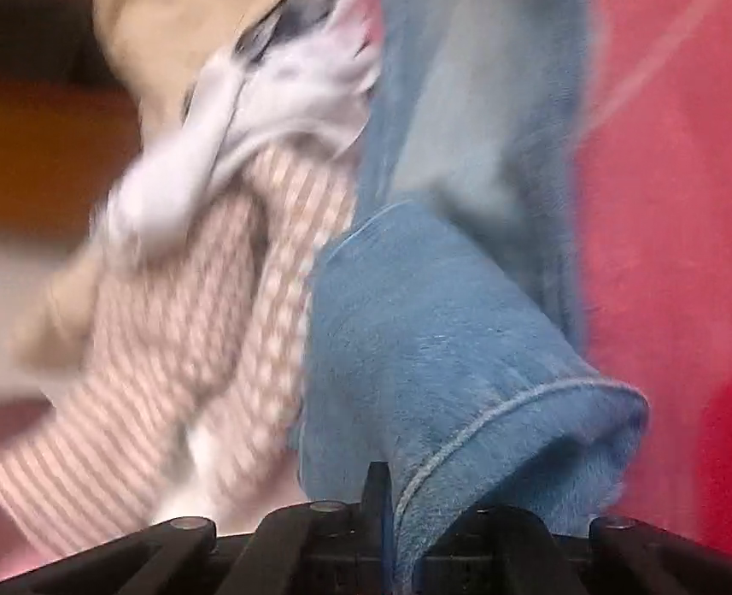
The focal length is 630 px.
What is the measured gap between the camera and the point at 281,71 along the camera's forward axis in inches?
13.79

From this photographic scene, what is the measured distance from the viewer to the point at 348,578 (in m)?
0.087

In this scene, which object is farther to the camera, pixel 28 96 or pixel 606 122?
pixel 28 96

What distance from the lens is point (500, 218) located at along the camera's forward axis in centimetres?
20.5

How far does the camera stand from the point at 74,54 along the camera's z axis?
2.139 meters

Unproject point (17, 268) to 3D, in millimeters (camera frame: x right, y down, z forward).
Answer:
(-1321, -117, 2137)

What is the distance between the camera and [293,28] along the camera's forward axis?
441mm

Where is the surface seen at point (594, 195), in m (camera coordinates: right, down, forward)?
(0.065, -0.029, 0.170)

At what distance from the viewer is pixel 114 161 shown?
220.0cm

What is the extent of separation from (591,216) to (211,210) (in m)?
0.243

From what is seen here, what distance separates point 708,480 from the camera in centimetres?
11.7

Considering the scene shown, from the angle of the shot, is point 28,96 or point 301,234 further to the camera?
point 28,96

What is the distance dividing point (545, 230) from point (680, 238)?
0.051m

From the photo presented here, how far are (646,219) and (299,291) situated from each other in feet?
0.627

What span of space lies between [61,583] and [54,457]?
0.315m

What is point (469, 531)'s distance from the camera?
3.68 inches

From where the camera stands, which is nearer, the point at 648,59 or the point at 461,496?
the point at 461,496

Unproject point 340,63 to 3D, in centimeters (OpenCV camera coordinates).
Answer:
(-1.6, -13.5, 35.0)

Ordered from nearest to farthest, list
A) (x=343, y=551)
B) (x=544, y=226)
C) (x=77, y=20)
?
(x=343, y=551)
(x=544, y=226)
(x=77, y=20)

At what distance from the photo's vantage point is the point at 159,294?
35.1 centimetres

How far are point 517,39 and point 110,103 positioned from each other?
251.0 cm

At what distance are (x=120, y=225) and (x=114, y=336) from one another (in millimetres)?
99

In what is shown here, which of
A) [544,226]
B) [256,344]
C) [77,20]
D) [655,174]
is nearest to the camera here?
[655,174]
